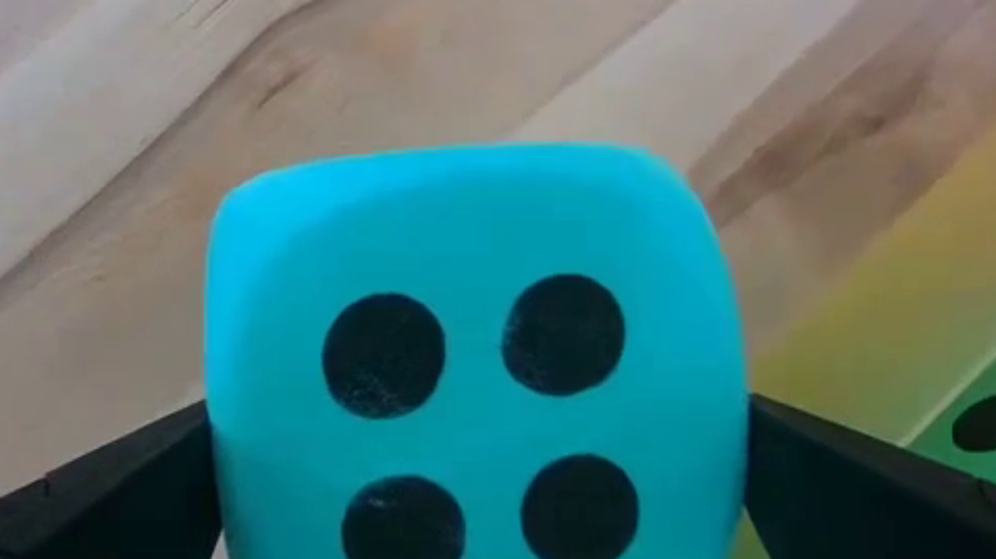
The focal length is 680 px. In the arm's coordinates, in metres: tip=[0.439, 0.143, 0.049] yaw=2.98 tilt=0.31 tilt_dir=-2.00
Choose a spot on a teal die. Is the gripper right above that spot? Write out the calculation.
Teal die: pixel (470, 404)
Where the gripper would land: (488, 417)
Offset right in the picture ≈ -0.005 m
Offset up in the picture ≈ 0.005 m
Picture right, in the arm's axes = (cos(yaw), sin(yaw)) = (cos(2.98), sin(2.98)) = (-0.987, 0.161)
Picture up, in the arm's axes = (-sin(yaw), cos(yaw)) = (-0.161, -0.987)
Move = offset right × picture right + offset up × picture up = -0.005 × (-0.987, 0.161) + 0.005 × (-0.161, -0.987) = (0.004, -0.006) m
Goal = tip + move = (0.439, 0.143) + (0.004, -0.006) = (0.443, 0.137) m
Length of the move = √(0.004² + (-0.006)²) = 0.007 m
Lined up (within 0.02 m)? 0.007 < 0.02, so yes
